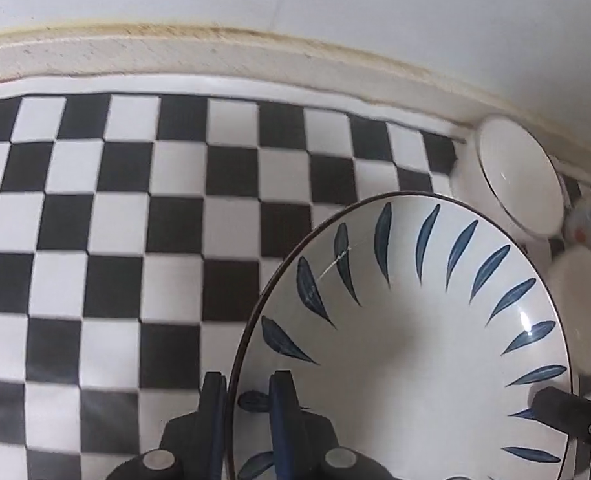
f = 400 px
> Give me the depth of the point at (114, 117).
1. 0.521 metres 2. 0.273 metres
2. 0.273 metres
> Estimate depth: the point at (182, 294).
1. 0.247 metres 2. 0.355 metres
1. 0.247 metres
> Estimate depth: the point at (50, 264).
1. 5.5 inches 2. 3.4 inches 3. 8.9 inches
3. 8.9 inches
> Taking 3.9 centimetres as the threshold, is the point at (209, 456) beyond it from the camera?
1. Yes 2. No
1. Yes
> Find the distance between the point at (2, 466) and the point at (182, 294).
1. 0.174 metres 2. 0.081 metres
1. 0.174 metres
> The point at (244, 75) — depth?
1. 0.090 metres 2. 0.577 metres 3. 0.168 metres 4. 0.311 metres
4. 0.311 metres
